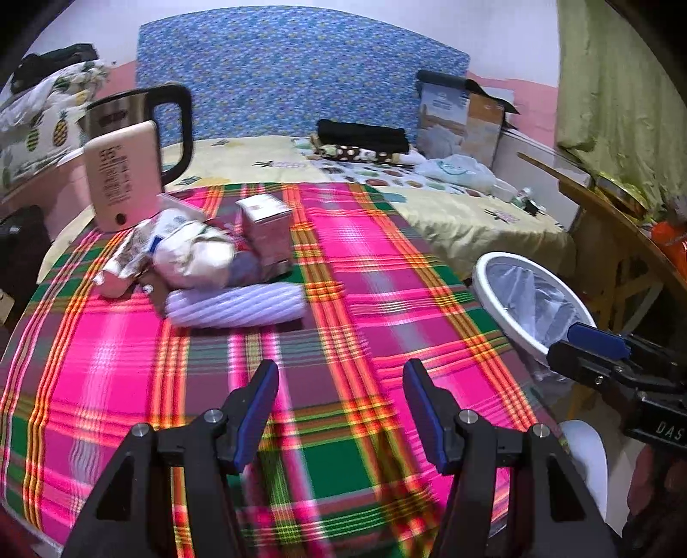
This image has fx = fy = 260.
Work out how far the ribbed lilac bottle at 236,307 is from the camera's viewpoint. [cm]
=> approximately 19.3 cm
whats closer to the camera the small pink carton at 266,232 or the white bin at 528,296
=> the small pink carton
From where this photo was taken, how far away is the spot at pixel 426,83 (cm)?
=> approximately 106.9 cm
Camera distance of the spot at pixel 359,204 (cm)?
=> approximately 43.9 cm
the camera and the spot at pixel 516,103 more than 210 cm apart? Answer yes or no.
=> no
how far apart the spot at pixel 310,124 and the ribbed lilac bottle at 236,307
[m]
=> approximately 1.382 m
